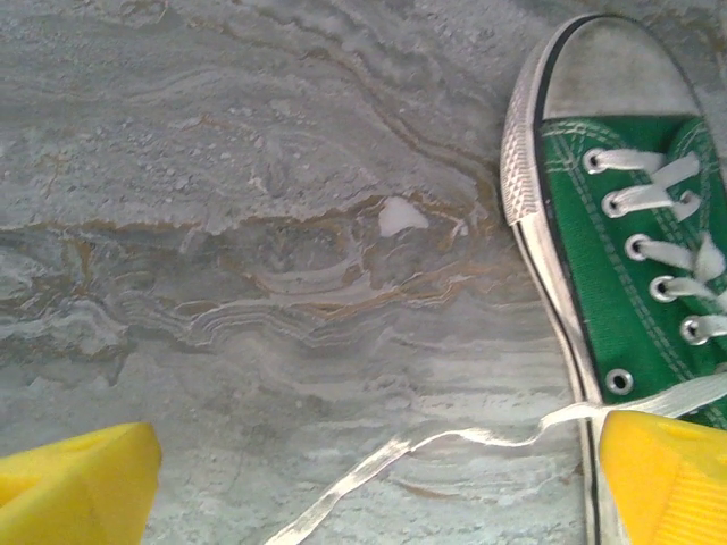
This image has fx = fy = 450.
pixel (544,90) depth value ... 17.9 centimetres
the marbled table near (227,227) depth (from camera) ... 19.1 centimetres
the marbled table near (227,227) to the green sneaker near (618,217) dist ... 15.5 centimetres
